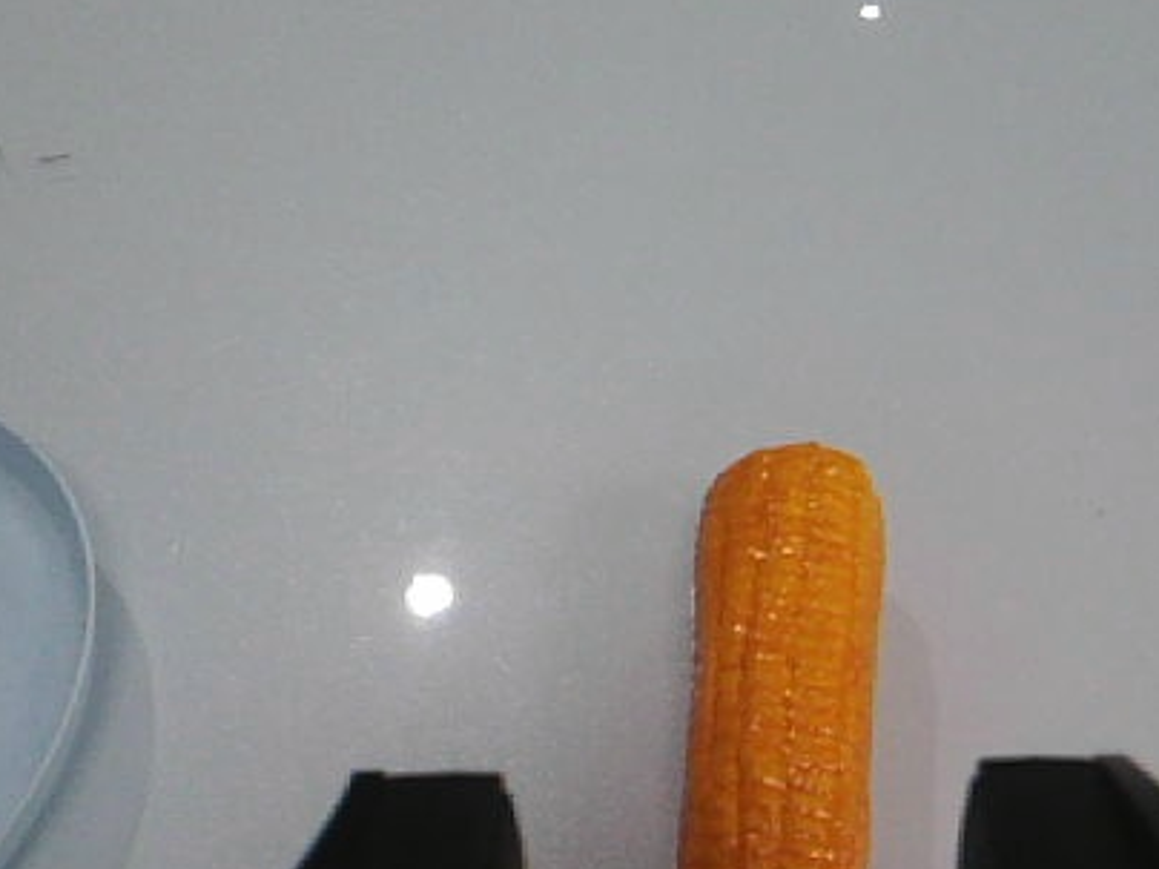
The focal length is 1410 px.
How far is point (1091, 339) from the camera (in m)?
0.398
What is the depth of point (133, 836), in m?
0.325
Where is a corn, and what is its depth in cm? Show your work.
Location: (790, 534)
Edge pixels: (690, 750), (868, 759)
Apparent span = sqrt((868 - 690)**2 + (759 - 750)**2) = 178 px
Real span ~ 3.6 cm
Depth = focal length * real span / apparent span = 1410 * 3.6 / 178 = 28.5 cm
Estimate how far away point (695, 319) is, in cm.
40.8
